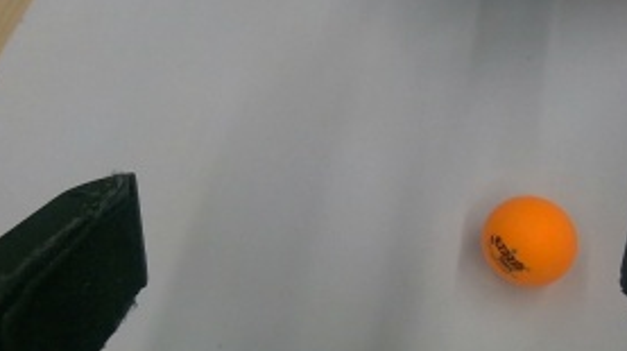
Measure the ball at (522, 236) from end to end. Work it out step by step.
True size ≈ 3.7 cm
Edge pixels: (488, 220), (571, 261)
Size in the image = √((571 - 488)² + (261 - 220)²) = 93 px
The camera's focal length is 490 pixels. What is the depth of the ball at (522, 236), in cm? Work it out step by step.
Depth = focal length × true size / size in the image = 490 × 3.7 / 93 = 19.5 cm
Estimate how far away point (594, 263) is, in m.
0.232
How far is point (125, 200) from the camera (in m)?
0.078
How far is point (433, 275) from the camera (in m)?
0.244
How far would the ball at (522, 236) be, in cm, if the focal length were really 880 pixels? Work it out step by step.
Depth = focal length × true size / size in the image = 880 × 3.7 / 93 = 35.0 cm
